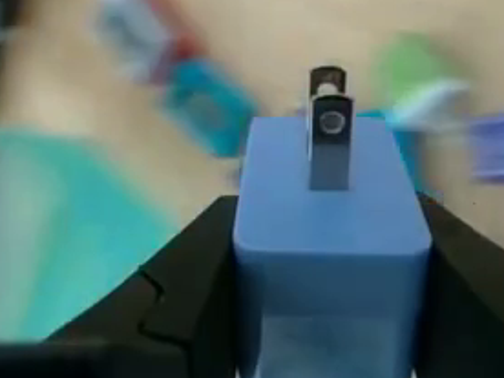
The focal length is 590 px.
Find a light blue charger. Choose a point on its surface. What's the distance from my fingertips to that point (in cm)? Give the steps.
Where the fingertips would meet: at (322, 223), depth: about 10.9 cm
Light blue charger: at (331, 243), depth: about 7.8 cm
Ahead = object depth - fingertip depth = 7.8 - 10.9 = -3.1 cm
Right of the fingertips: about -0.2 cm
Down from the fingertips: about -0.2 cm
Straight-line distance = sqrt(ahead^2 + right^2 + down^2) = sqrt((-3.1)^2 + (-0.2)^2 + (-0.2)^2) = 3.1 cm
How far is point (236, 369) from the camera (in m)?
0.088
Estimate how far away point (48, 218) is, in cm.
48.3
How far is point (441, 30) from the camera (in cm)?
26.9
